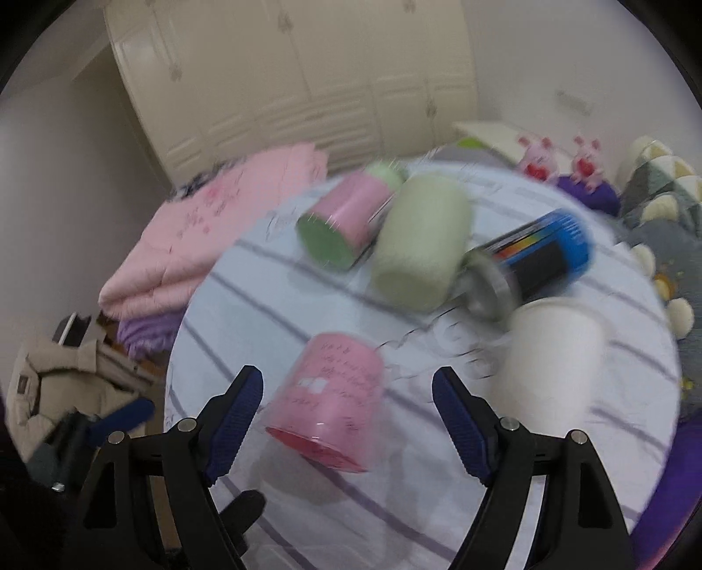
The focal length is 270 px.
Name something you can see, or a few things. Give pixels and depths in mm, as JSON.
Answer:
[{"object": "round striped table", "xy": [439, 504], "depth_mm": 118}, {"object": "white cup", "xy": [553, 368], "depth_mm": 101}, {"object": "pink cup", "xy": [329, 395], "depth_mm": 122}]

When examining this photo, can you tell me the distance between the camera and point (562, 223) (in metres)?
0.158

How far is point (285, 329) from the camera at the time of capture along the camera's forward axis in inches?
9.24

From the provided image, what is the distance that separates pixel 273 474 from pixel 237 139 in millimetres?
1972

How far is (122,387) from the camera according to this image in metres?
0.559

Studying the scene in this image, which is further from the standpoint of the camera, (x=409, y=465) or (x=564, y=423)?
(x=409, y=465)

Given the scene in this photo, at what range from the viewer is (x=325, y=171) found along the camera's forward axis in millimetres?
1178

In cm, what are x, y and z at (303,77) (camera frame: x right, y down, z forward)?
(-27.2, -142.0, 127.7)

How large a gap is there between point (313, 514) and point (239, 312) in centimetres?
20.0

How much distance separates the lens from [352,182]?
257 mm

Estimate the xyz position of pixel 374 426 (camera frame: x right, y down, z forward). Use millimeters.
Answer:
(18, 82, 162)

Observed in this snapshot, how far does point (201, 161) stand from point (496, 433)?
2146 millimetres

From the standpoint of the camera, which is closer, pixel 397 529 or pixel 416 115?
pixel 397 529

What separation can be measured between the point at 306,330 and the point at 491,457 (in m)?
0.187

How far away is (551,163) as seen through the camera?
439 mm

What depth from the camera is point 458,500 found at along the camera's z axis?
0.116 metres

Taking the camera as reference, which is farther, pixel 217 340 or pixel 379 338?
pixel 217 340

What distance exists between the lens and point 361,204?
242 mm
